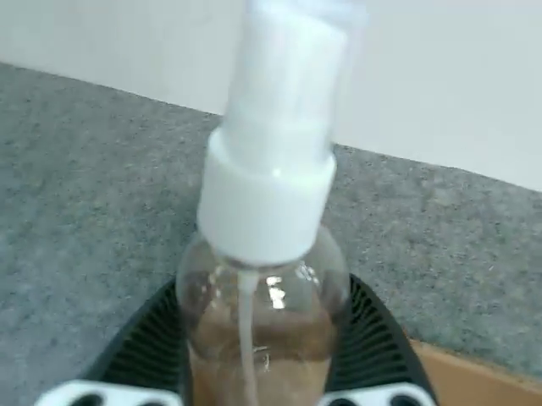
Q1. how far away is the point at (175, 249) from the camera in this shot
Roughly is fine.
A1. roughly 224 millimeters

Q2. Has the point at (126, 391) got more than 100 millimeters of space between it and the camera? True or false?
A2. false

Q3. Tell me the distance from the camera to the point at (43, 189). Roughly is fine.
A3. roughly 260 millimeters

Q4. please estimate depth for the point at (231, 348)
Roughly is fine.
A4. roughly 99 millimeters

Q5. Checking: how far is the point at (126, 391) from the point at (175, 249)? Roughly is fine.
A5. roughly 156 millimeters

